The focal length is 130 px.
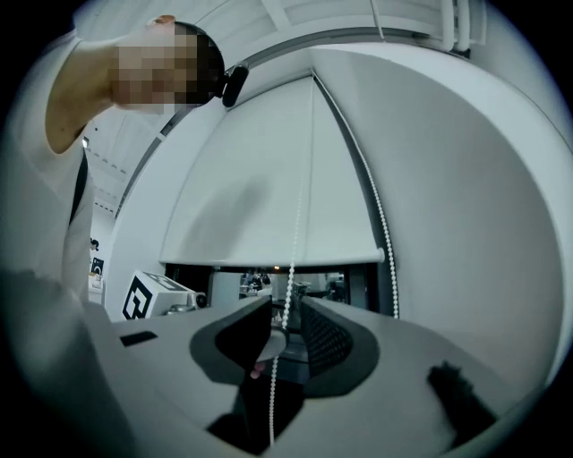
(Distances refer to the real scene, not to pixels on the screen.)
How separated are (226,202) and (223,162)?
236 mm

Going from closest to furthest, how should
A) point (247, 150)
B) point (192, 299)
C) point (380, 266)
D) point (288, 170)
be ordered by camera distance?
point (192, 299) → point (380, 266) → point (288, 170) → point (247, 150)

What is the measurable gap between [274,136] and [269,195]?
0.264 meters

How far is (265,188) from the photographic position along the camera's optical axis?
0.338m

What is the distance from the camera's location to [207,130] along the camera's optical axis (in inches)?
27.95

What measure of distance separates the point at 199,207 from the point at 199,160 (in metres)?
0.392

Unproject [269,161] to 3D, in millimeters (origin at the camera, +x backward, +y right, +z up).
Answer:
(-375, -55, 202)

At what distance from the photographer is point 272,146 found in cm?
40.0

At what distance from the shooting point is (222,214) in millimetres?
369

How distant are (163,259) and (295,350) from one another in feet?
1.888

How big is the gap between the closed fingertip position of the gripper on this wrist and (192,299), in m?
0.121

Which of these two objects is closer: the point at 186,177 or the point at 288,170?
the point at 288,170

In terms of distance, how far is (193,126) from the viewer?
0.612 meters

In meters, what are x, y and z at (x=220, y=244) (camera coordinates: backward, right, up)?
(-0.324, -0.171, -0.040)

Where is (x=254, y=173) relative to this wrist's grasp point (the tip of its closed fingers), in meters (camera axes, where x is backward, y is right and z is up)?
(-0.272, -0.090, 0.217)

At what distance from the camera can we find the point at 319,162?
304 mm

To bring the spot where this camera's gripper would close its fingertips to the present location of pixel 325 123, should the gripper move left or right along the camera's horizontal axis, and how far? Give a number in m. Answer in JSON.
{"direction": "right", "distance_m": 0.128}

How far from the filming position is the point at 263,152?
1.323ft

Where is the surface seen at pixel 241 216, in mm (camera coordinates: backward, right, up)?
(-335, -119, 34)

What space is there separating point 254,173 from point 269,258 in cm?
26.3

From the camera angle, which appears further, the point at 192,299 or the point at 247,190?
the point at 247,190

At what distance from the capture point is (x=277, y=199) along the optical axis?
30.6cm

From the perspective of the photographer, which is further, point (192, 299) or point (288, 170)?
point (288, 170)

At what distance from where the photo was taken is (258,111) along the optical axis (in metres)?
0.598

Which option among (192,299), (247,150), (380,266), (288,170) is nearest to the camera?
(192,299)

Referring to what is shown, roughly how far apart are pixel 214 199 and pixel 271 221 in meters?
0.255

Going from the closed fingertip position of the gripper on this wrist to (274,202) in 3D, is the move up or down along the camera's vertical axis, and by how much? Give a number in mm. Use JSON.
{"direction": "up", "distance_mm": 114}
